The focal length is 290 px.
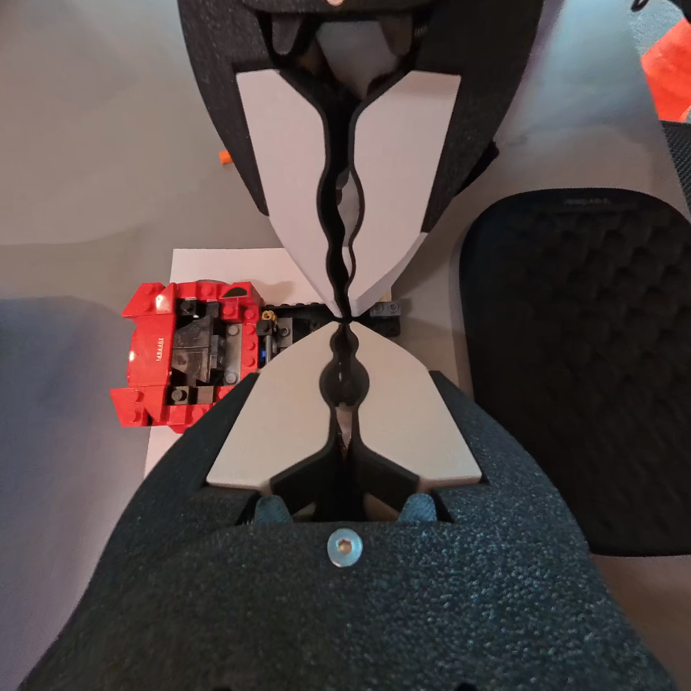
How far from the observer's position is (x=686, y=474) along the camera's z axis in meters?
0.126

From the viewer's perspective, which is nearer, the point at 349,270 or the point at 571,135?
the point at 349,270

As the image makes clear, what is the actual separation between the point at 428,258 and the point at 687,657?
0.709 ft

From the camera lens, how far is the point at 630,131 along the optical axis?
0.192 metres

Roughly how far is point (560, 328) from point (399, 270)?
91mm

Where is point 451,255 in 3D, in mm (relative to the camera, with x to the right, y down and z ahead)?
(63, -54, 173)

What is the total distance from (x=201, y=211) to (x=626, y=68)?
311mm

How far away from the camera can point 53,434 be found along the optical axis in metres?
0.151

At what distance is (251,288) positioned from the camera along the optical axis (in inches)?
5.54

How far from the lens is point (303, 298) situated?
0.167m

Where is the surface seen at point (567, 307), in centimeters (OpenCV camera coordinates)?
(11.0, -1.9, 14.4)

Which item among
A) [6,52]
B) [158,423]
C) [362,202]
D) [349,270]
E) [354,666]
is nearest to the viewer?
[354,666]

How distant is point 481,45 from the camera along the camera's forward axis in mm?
68

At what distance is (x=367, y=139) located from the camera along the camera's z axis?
8.6cm

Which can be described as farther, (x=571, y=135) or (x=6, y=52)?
(x=6, y=52)

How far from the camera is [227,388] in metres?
0.132

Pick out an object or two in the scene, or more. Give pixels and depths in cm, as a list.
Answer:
- grey table [93,149]: 19.6 cm
- black textured chair seat [576,374]: 13.6 cm
- partly built red lego car [149,355]: 12.7 cm
- white sheet [224,265]: 17.2 cm

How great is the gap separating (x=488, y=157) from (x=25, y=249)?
0.955ft
